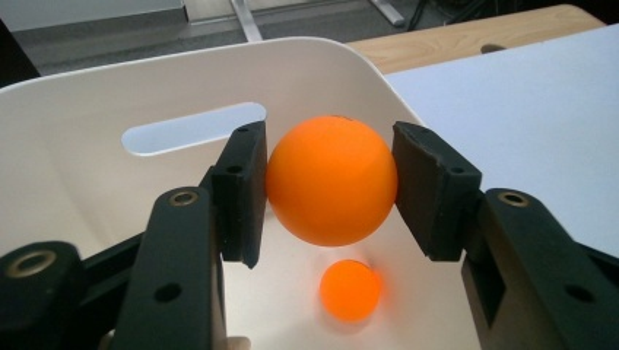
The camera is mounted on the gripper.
point (x=470, y=219) range from camera ... 0.082m
d(point (x=470, y=219), the white bin @ (x=88, y=197)) ... 0.197m
viewer distance to the white bin @ (x=88, y=197) ... 0.182m
sensor-to-orange ball @ (x=332, y=180) distance ... 0.098m
camera range to point (x=294, y=318) ... 0.227m
camera depth of point (x=104, y=197) ... 0.189m
depth of point (x=294, y=200) ... 0.102m
